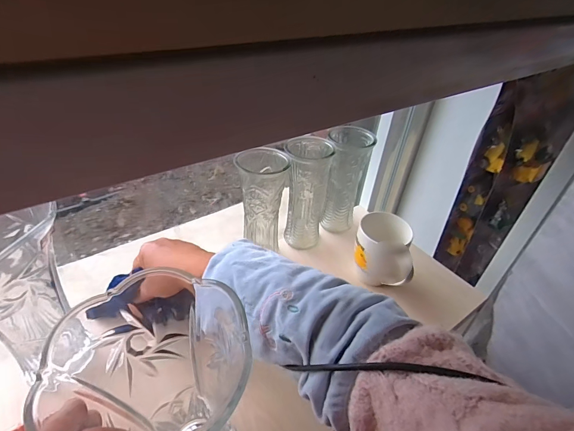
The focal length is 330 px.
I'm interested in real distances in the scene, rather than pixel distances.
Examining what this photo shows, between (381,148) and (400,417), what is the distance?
0.518 meters

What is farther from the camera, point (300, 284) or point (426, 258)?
point (426, 258)

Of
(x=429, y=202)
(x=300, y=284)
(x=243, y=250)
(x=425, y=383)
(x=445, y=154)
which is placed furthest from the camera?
(x=429, y=202)

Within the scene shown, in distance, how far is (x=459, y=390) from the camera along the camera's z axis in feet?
0.666

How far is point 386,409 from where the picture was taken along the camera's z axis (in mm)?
218

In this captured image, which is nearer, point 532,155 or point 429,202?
point 532,155

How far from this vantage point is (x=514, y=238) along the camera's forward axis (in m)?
0.502

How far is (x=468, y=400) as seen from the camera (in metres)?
0.197

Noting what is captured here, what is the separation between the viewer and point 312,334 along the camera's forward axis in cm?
28.7

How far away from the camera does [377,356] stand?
0.245m

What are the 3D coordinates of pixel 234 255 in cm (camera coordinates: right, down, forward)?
(-5.7, 4.3, 36.0)

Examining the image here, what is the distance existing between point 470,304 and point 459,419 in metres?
0.409

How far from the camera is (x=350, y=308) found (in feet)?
0.937

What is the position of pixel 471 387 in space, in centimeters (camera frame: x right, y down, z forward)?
(11.2, 10.4, 20.2)

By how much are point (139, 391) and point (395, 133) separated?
0.718 m

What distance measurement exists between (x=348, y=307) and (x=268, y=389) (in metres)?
0.200

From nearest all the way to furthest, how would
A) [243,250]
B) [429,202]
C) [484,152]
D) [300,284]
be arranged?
[300,284] → [243,250] → [484,152] → [429,202]

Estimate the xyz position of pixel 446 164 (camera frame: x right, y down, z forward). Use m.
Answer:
(0.379, -0.123, 0.792)

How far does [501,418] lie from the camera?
17.5cm

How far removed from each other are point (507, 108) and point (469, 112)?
4.17 inches

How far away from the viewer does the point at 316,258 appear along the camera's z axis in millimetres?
621

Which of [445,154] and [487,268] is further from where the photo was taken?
[445,154]

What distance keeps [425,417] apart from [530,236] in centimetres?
40.6
